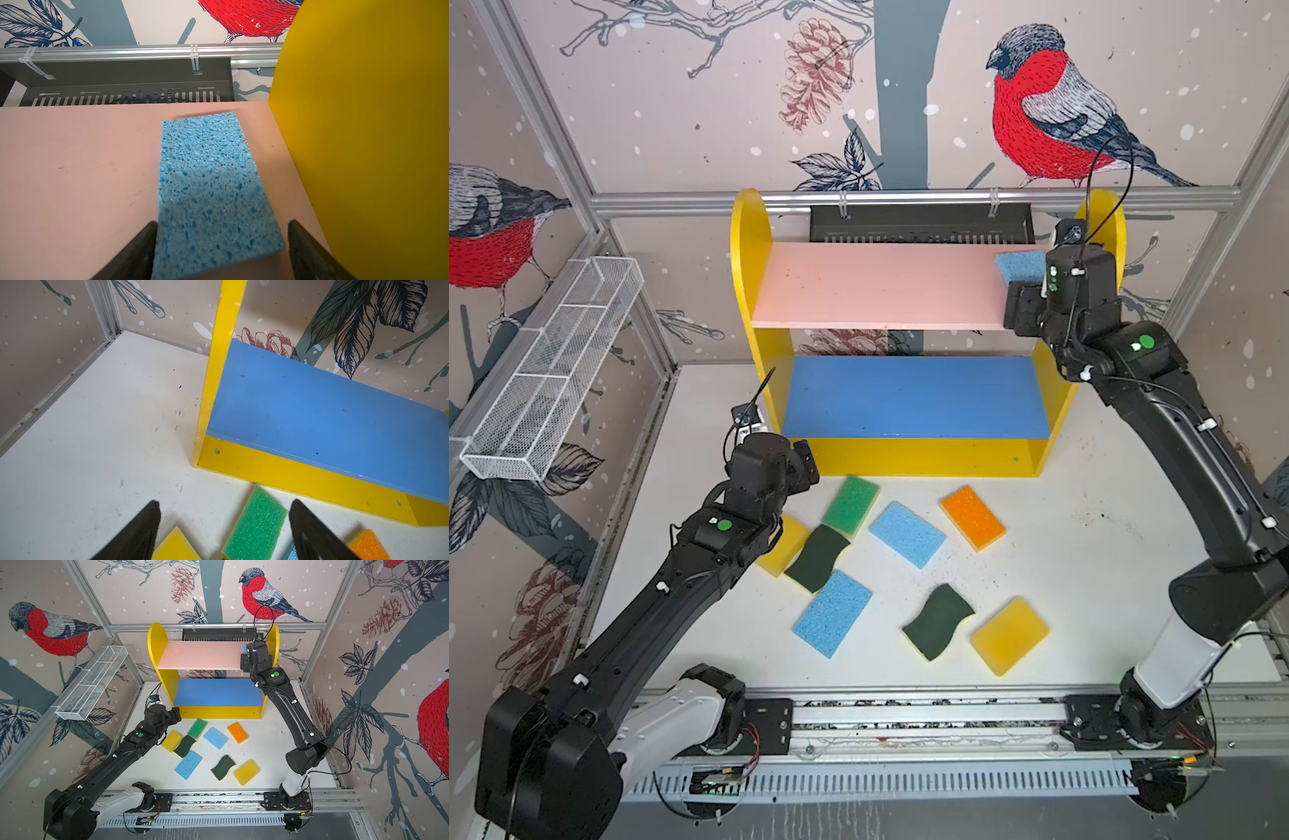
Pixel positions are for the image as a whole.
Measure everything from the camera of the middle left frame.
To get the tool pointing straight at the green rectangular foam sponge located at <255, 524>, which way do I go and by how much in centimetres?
Right by 5.5 cm, down by 17.8 cm.

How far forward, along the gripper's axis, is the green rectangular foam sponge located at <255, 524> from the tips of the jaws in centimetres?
9.6 cm.

